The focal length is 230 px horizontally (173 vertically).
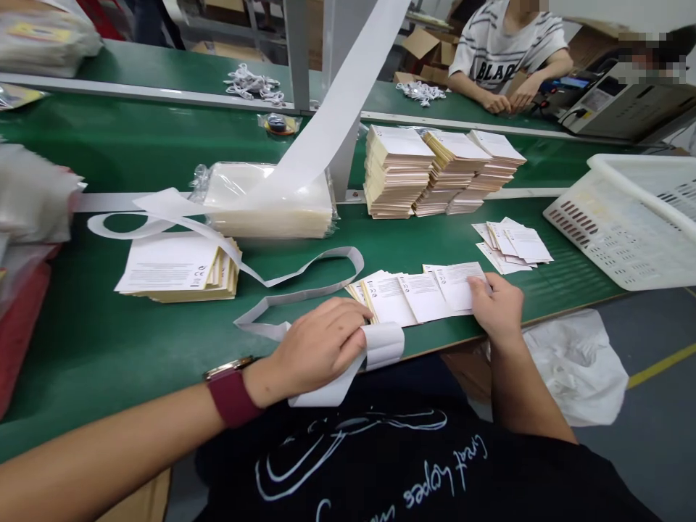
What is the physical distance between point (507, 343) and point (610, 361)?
676mm

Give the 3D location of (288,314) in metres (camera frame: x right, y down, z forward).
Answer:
(-0.072, 0.088, 0.294)

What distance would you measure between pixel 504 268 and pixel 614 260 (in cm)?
22.7

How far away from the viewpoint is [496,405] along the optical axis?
30.0 centimetres

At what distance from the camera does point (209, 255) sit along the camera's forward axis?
0.898ft

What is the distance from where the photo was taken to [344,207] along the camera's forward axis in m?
0.43

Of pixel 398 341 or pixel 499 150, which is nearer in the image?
pixel 398 341

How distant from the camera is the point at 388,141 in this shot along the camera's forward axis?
0.975ft

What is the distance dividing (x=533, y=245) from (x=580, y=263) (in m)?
0.14

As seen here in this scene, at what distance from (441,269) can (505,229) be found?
0.22 meters

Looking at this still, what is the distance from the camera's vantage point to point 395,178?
31.4cm

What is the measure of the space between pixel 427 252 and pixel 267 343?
0.962ft

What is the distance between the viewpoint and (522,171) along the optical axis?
1.06m

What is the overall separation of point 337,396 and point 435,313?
172 millimetres

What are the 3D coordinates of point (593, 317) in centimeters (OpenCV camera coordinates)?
(72.5, 22.0, 58.5)

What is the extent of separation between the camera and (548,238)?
0.46 metres

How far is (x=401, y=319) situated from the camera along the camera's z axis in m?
0.29

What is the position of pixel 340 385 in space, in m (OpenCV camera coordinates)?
(-0.006, 0.166, 0.232)

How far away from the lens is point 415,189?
34.9 centimetres
